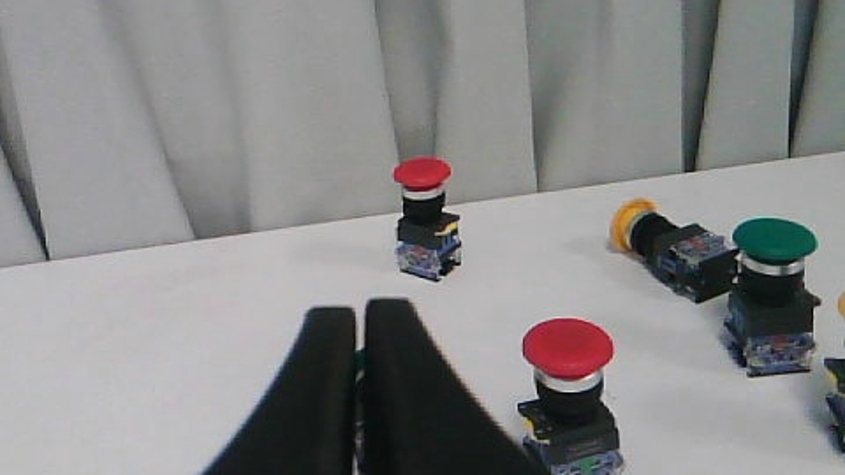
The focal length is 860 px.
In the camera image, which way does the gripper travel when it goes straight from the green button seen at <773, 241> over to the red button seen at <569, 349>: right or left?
left
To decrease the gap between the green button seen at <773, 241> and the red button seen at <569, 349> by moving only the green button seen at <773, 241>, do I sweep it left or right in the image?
left
